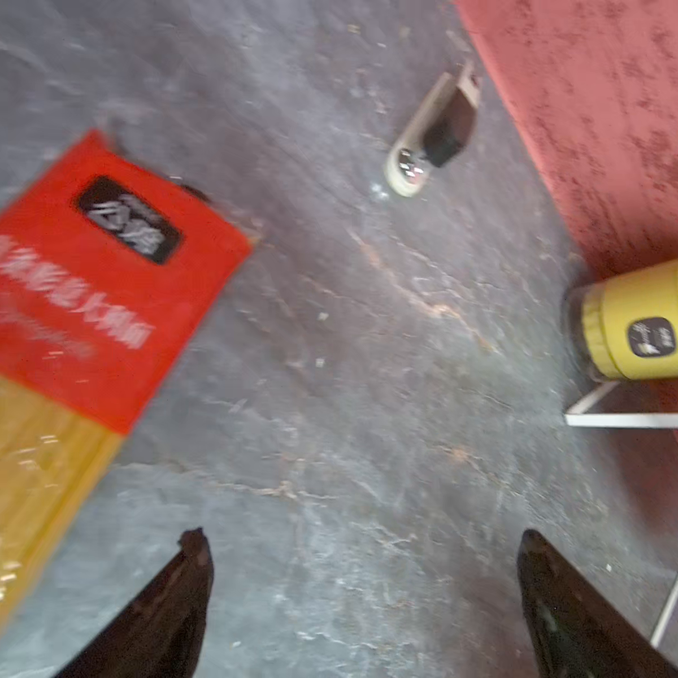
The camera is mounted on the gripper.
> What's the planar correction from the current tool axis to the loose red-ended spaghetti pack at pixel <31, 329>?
Left: 12.2 centimeters, up: 2.7 centimeters.
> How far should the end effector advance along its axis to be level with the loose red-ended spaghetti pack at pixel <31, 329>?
Approximately 6.8 centimeters.
